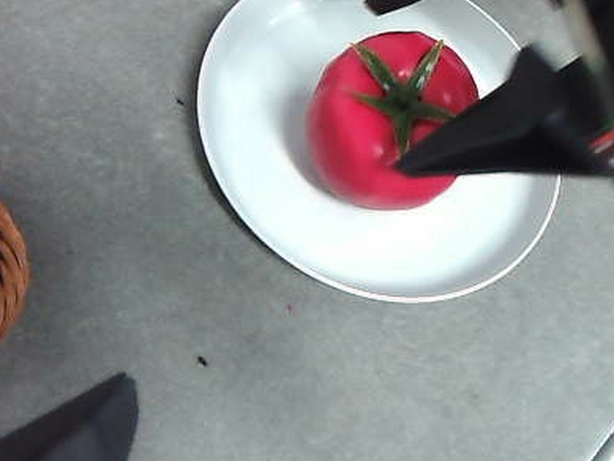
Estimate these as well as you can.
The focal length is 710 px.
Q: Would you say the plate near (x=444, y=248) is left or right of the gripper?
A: right
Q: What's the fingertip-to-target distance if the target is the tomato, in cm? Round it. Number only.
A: 21
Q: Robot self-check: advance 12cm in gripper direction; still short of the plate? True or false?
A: True.
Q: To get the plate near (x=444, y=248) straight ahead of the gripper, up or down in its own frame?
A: down
